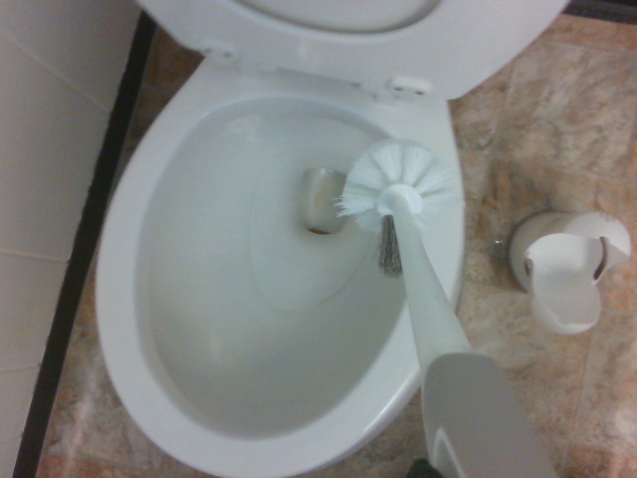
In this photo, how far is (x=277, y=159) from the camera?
801mm

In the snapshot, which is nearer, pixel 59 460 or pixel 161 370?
pixel 161 370

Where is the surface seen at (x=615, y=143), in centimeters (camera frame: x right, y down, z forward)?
(44.8, -13.4, 92.4)

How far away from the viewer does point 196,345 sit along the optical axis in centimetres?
68.3

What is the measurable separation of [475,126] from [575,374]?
40.0cm

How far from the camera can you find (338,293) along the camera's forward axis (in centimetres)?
76.0

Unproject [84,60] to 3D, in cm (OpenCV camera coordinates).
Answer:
(-34.7, -25.3, 89.5)

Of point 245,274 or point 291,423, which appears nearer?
point 291,423

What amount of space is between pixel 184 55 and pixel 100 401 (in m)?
0.597

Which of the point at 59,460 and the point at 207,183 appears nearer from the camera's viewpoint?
the point at 207,183

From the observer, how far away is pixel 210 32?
1.824ft

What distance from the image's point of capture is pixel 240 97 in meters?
0.633

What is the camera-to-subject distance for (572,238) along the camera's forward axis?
0.774 metres

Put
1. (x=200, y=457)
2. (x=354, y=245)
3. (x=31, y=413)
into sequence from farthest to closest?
1. (x=31, y=413)
2. (x=354, y=245)
3. (x=200, y=457)

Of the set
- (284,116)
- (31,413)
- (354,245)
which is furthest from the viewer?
(31,413)

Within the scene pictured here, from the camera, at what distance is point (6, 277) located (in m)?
0.843

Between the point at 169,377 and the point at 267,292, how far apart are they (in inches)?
7.41

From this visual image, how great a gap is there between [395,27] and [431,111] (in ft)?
0.414

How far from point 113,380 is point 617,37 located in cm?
86.9

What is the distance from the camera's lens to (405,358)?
0.561 m

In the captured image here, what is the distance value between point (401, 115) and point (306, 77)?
105mm

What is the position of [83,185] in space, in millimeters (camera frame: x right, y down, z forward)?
(-377, -74, 968)

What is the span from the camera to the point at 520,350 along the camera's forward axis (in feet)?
2.967
